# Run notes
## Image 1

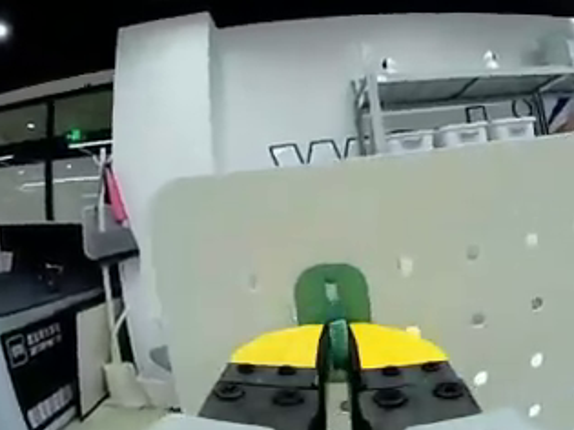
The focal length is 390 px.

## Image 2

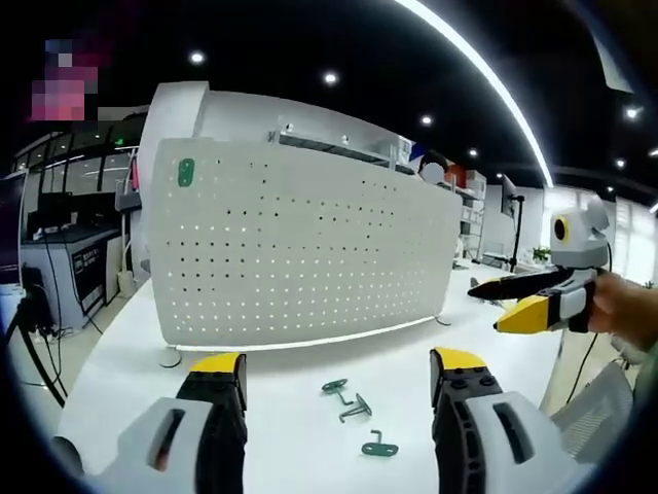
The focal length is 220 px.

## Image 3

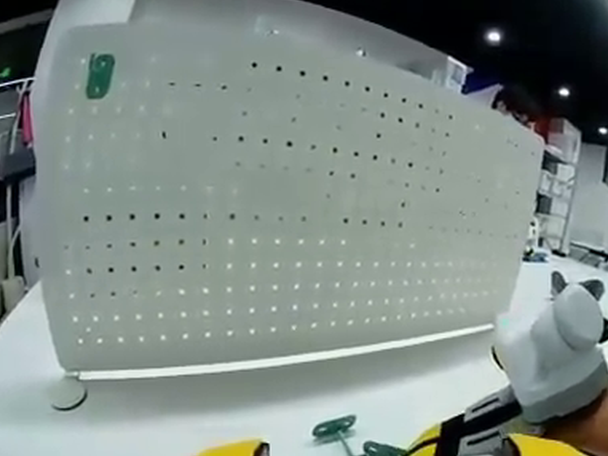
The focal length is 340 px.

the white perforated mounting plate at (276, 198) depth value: 0.35 m
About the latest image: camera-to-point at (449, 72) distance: 2.61 m
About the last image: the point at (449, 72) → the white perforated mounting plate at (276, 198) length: 2.94 m
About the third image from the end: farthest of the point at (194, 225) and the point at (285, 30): the point at (285, 30)
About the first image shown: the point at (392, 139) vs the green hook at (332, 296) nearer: the green hook at (332, 296)
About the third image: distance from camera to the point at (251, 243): 0.35 m
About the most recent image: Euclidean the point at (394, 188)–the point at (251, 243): 0.18 m
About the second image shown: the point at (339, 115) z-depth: 2.81 m
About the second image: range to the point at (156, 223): 0.25 m
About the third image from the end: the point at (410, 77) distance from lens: 1.95 m
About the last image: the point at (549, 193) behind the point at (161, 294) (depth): 3.13 m
